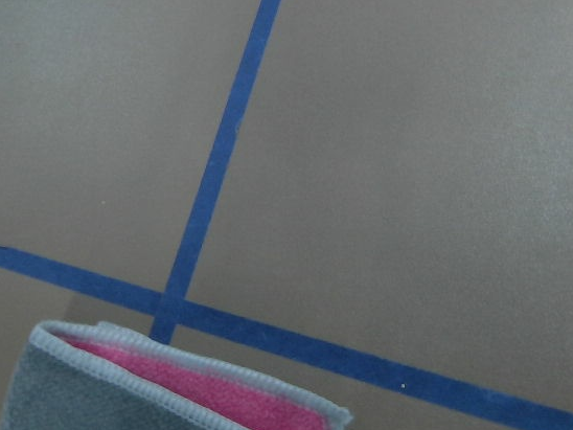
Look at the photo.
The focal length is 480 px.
Q1. how far is it the spot at x=291, y=422 to the spot at x=67, y=123
Answer in m. No need to be exact. Just the number.
A1. 0.18

Q2. distance camera the spot at x=59, y=348
Answer in m. No need to be exact. Just the number.
A2. 0.17

Q3. Is the spot at x=67, y=123 less than 0.16 metres out from the lens? Write 1 for yes and 0 for no.
A3. 0

Q4. The spot at x=333, y=370 — depth? Answer in m. No need to be exact. Just the number.
A4. 0.18

Q5. Which is closest to the camera between the spot at x=392, y=86 and the spot at x=291, y=422?
A5. spot at x=291, y=422

Q6. I want the one farther from the camera, the spot at x=470, y=355 or the spot at x=75, y=127.
A6. spot at x=75, y=127

